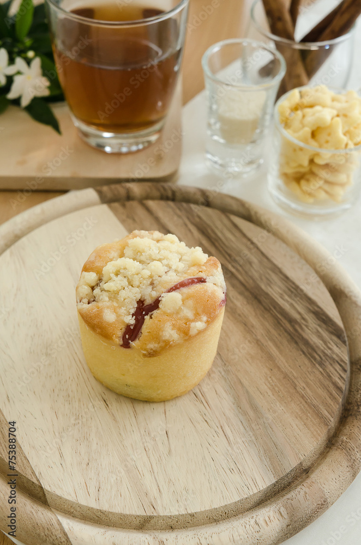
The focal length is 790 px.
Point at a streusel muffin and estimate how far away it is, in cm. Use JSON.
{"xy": [150, 314], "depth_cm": 32.6}
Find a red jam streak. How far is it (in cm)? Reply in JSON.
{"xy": [150, 309], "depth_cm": 32.8}
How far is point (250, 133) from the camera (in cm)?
44.7
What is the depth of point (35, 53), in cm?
47.3
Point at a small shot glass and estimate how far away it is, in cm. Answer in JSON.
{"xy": [240, 101], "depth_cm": 43.5}
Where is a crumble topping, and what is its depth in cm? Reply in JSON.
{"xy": [147, 278], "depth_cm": 33.4}
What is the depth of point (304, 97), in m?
0.424
